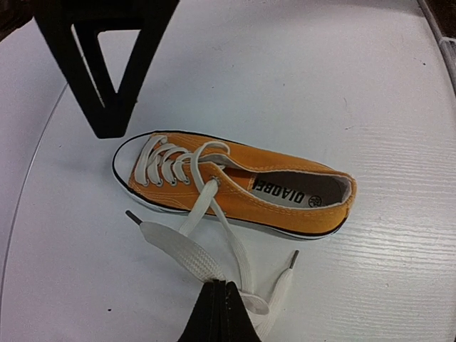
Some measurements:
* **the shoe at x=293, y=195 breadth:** 6.2 cm.
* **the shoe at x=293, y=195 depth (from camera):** 20.0 cm.
